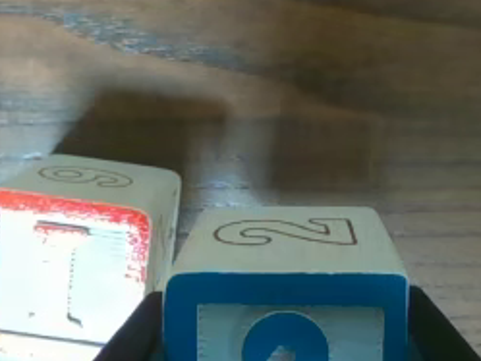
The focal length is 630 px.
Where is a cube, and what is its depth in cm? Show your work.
Pixel: (286, 294)
Opposite edges: (165, 333), (406, 333)
Size in pixels = 406 - 165 = 241 px
True size ~ 3.0 cm
Depth = focal length * true size / size in pixels = 630 * 3.0 / 241 = 7.8 cm
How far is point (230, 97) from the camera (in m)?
0.13
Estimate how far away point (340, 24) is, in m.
0.13
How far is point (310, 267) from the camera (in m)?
0.08
